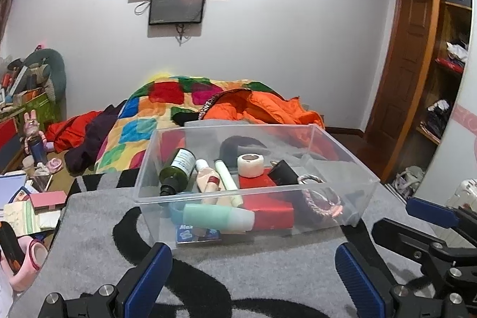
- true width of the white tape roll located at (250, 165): 0.039 m
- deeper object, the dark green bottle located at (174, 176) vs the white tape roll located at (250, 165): The white tape roll
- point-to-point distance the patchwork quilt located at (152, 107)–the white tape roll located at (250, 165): 0.616 m
